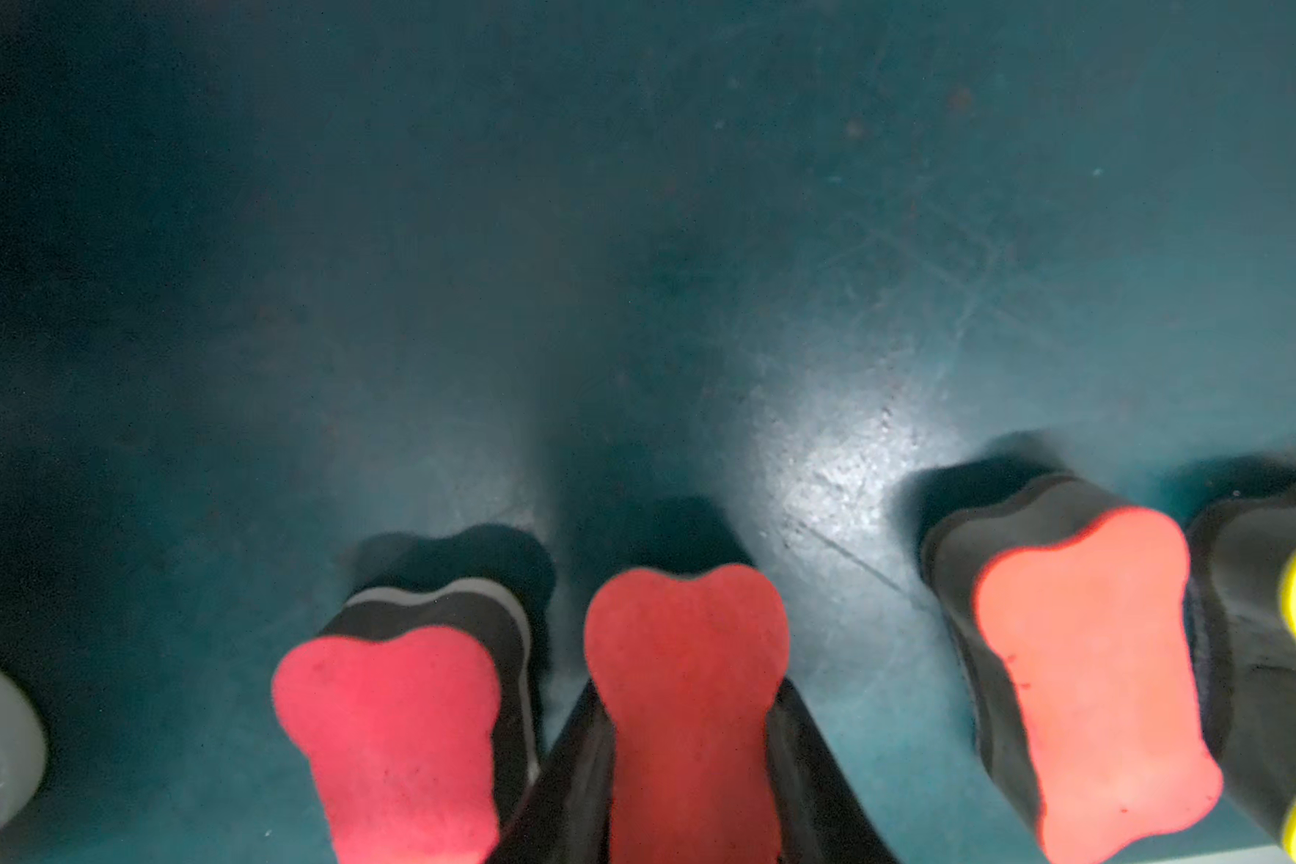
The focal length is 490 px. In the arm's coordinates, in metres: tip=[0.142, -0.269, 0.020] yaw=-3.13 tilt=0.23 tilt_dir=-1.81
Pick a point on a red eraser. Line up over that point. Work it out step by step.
Red eraser: at (686, 639)
Going straight down, the gripper lands at: (693, 704)
Offset right in the picture ≈ -0.002 m
Offset up in the picture ≈ 0.021 m
Picture right, in the arm's axes = (cos(yaw), sin(yaw)) = (cos(-3.13), sin(-3.13)) = (-1.000, -0.012)
Picture up, in the arm's axes = (-sin(yaw), cos(yaw)) = (0.012, -1.000)
Move = offset right * picture right + offset up * picture up = -0.002 * (-1.000, -0.012) + 0.021 * (0.012, -1.000) = (0.002, -0.021) m
Goal = tip + move = (0.142, -0.269) + (0.002, -0.021) = (0.144, -0.290) m
Distance to move = sqrt(0.002^2 + (-0.021)^2) = 0.021 m
Lined up already (within 0.02 m)? 0.021 >= 0.02, so no
